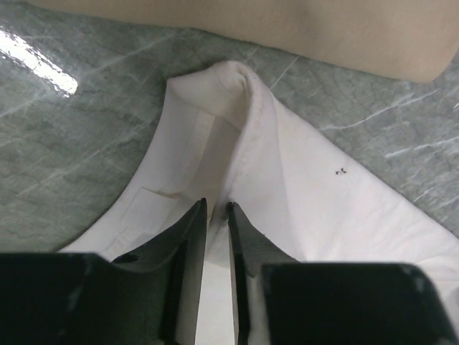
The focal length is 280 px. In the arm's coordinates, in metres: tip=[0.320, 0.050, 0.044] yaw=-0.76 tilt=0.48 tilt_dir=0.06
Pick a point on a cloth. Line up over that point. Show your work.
Cloth: at (228, 144)
Spot straight below the gripper: (201, 175)
Gap right in the picture ≈ 0.017 m
Gap up in the picture ≈ 0.019 m
Picture right, in the arm's axes = (cos(yaw), sin(yaw)) = (cos(-0.76), sin(-0.76)) = (0.725, -0.689)
Picture up, in the arm's axes = (-sin(yaw), cos(yaw)) = (0.689, 0.725)
Move = gap right * picture right + gap up * picture up = 0.017 * (0.725, -0.689) + 0.019 * (0.689, 0.725) = (0.025, 0.002) m
Goal = tip + move = (0.320, 0.050) + (0.025, 0.002) = (0.345, 0.052) m
Length of the move = sqrt(0.025^2 + 0.002^2) = 0.025 m
Lined up to begin with (within 0.02 m)? 0.025 >= 0.02, so no
